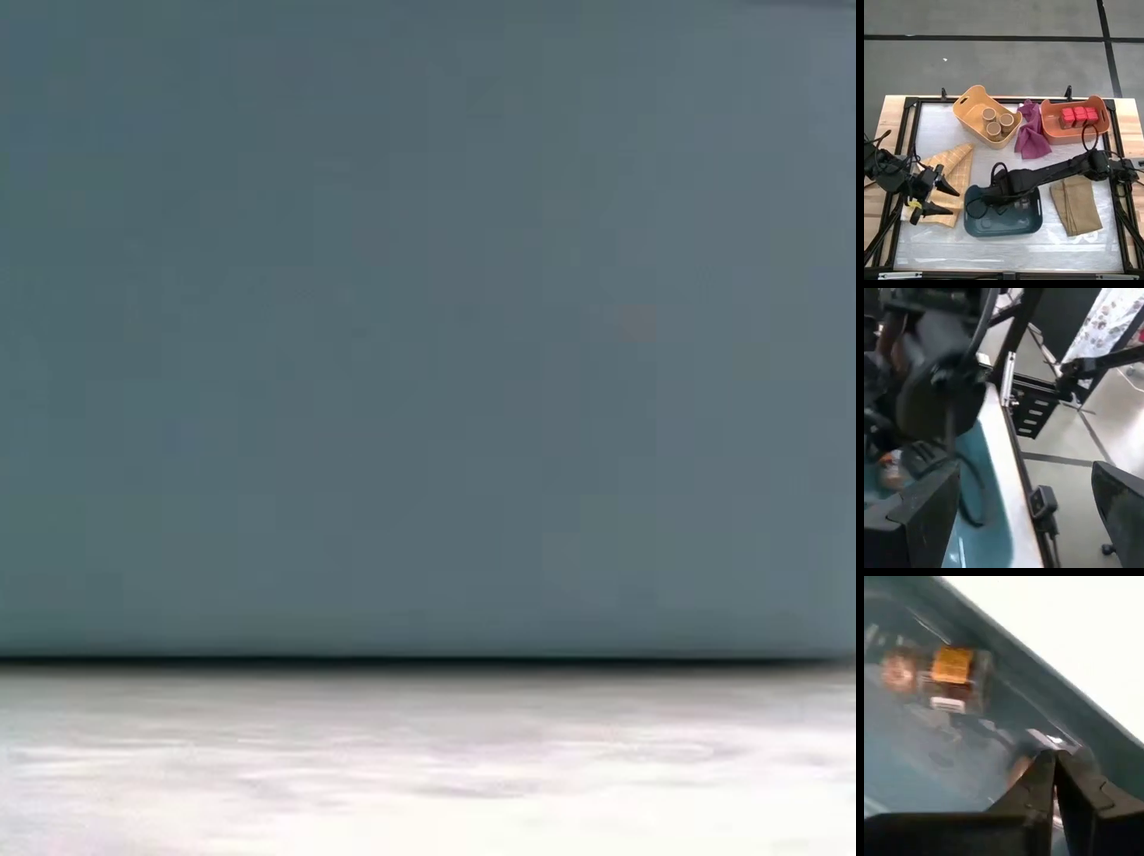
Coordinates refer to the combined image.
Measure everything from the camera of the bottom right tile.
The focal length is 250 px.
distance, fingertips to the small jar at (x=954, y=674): 83 mm
